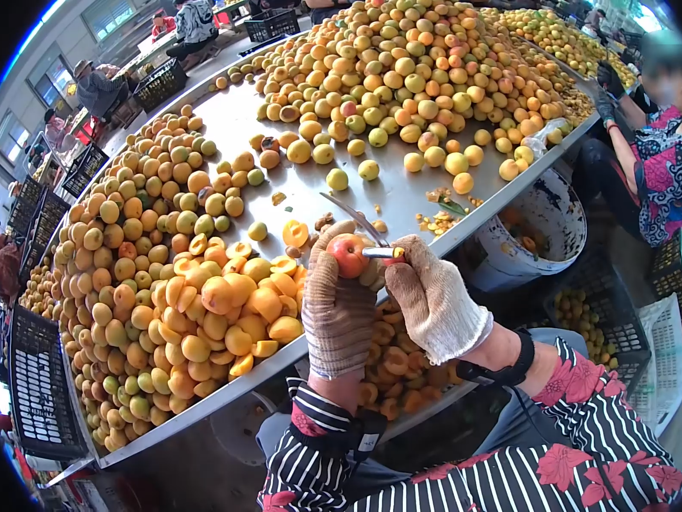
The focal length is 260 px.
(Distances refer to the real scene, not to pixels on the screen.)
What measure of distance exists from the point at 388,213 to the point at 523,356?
1.147 ft

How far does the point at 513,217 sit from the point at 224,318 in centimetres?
83.0

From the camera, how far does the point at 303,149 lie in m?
0.526

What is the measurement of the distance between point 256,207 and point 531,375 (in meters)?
0.568

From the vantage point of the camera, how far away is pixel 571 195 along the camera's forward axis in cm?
50.2

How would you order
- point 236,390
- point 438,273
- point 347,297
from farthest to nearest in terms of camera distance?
point 236,390
point 347,297
point 438,273

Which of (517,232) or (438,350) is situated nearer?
(438,350)

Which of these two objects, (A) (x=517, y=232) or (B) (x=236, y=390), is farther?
(A) (x=517, y=232)

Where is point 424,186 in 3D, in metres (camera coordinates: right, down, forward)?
(0.168, -0.144, 0.503)

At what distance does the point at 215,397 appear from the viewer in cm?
34.4

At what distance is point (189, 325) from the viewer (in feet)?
1.198

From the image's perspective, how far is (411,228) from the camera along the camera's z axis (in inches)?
18.10

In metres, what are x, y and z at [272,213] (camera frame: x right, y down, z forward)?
(-0.142, -0.087, 0.527)

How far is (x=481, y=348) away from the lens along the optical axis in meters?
0.221

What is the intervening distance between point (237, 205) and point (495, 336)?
0.509m

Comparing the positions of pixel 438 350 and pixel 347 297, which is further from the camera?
pixel 347 297

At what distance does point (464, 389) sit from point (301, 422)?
383 mm

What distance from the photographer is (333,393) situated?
9.67 inches

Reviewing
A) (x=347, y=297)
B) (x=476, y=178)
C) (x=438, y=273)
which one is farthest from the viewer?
(x=476, y=178)

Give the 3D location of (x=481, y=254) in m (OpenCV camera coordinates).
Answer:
(0.374, -0.006, 0.627)

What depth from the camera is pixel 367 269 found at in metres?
0.268

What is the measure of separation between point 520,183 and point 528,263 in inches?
7.38

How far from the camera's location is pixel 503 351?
8.47 inches
